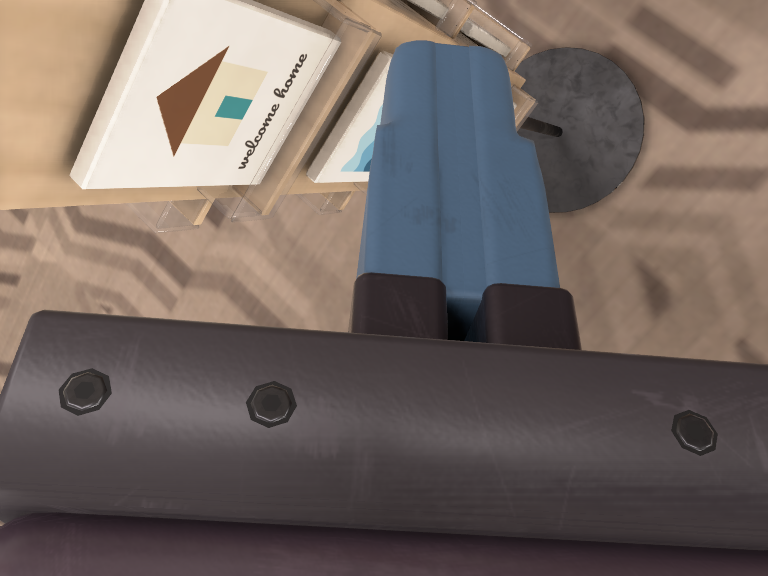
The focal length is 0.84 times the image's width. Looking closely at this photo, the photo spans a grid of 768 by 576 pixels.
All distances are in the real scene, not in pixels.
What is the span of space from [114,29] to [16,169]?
0.254 ft

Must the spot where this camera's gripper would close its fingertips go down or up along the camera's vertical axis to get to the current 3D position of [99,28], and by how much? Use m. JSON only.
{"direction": "up", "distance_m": 0.079}

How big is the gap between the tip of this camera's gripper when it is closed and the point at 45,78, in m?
0.22

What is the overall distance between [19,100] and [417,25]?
30.4 cm

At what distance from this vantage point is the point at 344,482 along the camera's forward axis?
6.0 cm

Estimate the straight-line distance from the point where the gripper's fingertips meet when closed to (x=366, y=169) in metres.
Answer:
0.43

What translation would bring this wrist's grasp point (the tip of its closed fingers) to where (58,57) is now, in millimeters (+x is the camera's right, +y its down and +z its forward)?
(-145, -65, 145)

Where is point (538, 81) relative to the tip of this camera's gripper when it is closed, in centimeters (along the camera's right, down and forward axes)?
(35.5, -45.5, 141.0)

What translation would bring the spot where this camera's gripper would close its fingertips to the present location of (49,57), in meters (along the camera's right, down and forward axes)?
(-0.147, -0.063, 0.142)

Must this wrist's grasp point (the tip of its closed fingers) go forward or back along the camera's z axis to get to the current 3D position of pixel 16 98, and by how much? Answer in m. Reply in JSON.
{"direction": "forward", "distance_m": 0.143}

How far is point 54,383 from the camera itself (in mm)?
63

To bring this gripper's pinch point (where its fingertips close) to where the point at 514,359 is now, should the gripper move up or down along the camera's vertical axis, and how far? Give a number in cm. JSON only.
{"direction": "down", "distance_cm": 3.9}

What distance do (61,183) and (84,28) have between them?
0.273ft

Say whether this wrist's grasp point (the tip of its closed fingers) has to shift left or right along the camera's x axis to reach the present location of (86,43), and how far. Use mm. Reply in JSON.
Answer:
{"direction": "left", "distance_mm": 136}

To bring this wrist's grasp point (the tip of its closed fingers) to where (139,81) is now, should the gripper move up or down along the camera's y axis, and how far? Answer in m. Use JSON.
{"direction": "up", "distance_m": 0.060}

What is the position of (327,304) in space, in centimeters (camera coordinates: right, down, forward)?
(-16.6, 4.8, 191.1)

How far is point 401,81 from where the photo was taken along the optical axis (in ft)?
0.34

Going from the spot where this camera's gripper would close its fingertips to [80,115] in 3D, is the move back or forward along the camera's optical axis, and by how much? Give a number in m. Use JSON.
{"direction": "forward", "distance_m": 0.175}

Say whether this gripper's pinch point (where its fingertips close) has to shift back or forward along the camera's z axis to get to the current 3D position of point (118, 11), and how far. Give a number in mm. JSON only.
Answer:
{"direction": "forward", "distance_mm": 152}

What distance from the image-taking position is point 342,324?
74.79 inches
